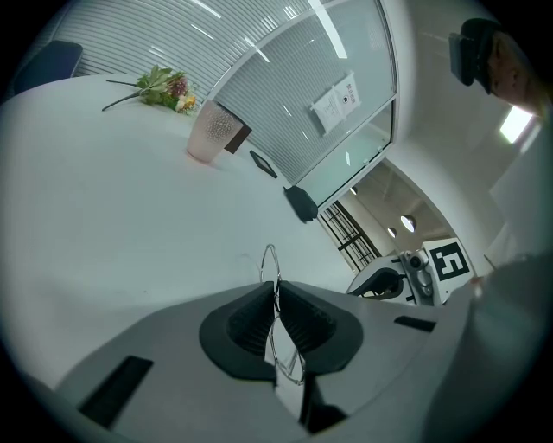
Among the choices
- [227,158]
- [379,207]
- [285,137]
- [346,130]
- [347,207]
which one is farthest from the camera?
[347,207]

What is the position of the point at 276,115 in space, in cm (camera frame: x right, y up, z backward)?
(0.4, 70.5, -74.7)

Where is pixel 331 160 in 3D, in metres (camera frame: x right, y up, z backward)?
(0.657, 0.694, -1.388)

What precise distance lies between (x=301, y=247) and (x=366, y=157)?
2.209m

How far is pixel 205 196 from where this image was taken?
0.169 m

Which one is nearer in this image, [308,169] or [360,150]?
[308,169]

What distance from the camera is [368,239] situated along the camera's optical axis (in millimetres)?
1830

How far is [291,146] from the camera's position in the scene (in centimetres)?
100.3

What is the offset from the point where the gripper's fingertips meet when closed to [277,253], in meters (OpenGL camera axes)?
(-0.004, -0.002, -0.097)

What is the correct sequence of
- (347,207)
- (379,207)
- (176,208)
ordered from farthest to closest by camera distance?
(347,207)
(379,207)
(176,208)

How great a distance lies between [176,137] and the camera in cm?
20.5

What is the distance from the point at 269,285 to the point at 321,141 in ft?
4.348

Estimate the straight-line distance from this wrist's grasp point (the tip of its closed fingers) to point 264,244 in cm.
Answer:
9.3

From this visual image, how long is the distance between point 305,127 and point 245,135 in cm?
79.9

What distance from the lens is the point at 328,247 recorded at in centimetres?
45.8

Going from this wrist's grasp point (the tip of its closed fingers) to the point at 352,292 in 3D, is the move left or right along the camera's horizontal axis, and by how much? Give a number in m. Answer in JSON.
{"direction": "right", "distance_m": 0.102}

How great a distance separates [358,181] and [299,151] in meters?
1.437

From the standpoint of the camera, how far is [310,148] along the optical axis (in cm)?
109.5

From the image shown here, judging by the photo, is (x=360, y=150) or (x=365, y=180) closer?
(x=360, y=150)

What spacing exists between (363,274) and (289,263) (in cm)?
12.1

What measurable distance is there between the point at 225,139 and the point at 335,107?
44.45 inches

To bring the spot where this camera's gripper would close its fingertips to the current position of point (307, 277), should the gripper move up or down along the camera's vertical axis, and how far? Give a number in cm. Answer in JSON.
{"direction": "down", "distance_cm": 5.0}

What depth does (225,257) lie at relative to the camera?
0.434 ft

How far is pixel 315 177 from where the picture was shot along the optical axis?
150.8 centimetres

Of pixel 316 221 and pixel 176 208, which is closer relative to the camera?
pixel 176 208

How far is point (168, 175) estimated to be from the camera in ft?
0.456

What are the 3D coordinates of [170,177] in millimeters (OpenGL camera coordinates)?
(-137, 55, -139)
